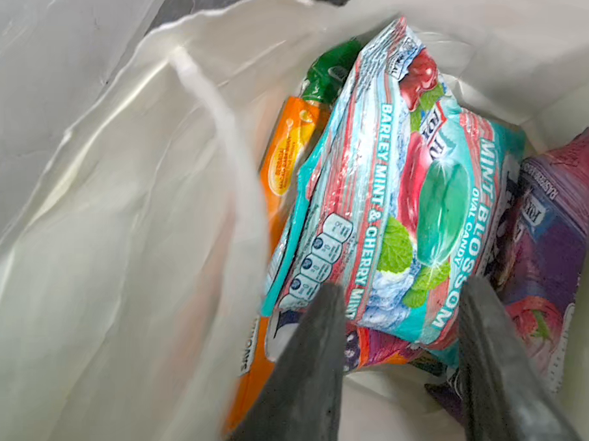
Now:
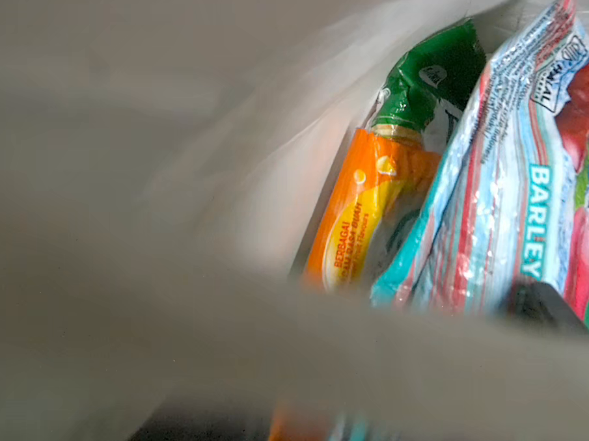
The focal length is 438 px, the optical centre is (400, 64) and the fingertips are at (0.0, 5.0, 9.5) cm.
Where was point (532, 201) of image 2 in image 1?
[382, 121]
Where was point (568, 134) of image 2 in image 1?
[405, 89]
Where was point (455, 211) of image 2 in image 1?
[342, 128]
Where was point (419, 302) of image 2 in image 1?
[323, 175]
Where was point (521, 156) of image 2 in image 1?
[377, 99]
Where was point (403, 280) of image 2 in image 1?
[316, 166]
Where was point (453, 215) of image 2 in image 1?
[341, 130]
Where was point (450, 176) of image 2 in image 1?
[339, 111]
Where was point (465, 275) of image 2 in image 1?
[346, 159]
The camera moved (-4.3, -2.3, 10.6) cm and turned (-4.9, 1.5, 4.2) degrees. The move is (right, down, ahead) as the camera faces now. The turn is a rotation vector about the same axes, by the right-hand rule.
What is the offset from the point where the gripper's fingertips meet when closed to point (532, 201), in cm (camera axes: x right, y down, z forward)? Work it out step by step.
In image 1: (382, 121)
Lens distortion: small
With the camera's turn undone = (382, 121) rotated by (4.9, -1.5, -4.2) degrees = (374, 85)
Shift in x = 374 - 532 = -158 px
Pixels from centre = 374 - 400 = -26 px
Depth = (focal length * move right - pixels from centre * move ahead) / shift = (438 * (-4.3) - (-26) * 10.6) / (-158) = (-1883.4 - (-275.6)) / (-158) = -1607.8 / (-158) = 10.2 cm
Right of the camera ≈ 3.0 cm
Down from the camera ≈ 3.0 cm
From the fingertips = (right, down, depth) - fingertips = (3.0, 3.0, 10.2) - (0.0, 5.0, 9.5) = (3.0, -2.0, 0.7) cm
Between the fingers? maybe
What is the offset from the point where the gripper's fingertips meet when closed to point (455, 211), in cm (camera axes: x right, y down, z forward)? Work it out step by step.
In image 1: (342, 128)
Lens distortion: small
With the camera's turn undone = (342, 128) rotated by (4.9, -1.5, -4.2) degrees = (334, 95)
Shift in x = 334 - 455 = -121 px
Pixels from centre = 334 - 400 = -66 px
Depth = (focal length * move right - pixels from centre * move ahead) / shift = (438 * (-4.3) - (-66) * 10.6) / (-121) = (-1883.4 - (-699.6)) / (-121) = -1183.8 / (-121) = 9.8 cm
Right of the camera ≈ 1.2 cm
Down from the camera ≈ 3.1 cm
From the fingertips = (right, down, depth) - fingertips = (1.2, 3.1, 9.8) - (0.0, 5.0, 9.5) = (1.2, -1.9, 0.3) cm
Between the fingers? maybe
